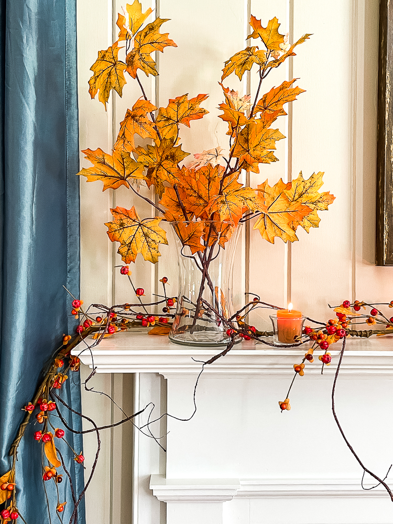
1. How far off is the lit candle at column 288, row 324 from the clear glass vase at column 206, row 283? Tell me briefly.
They're about 168 millimetres apart.
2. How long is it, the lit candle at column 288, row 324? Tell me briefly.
About 72 millimetres, I think.
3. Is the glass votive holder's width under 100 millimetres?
Yes
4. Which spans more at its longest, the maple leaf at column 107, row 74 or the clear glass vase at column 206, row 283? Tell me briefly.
The clear glass vase is bigger.
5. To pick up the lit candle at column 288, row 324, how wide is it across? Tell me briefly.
Just about 44 millimetres.
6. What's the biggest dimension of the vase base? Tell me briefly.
I'd guess 130 millimetres.
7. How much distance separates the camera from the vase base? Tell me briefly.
Its depth is about 987 millimetres.
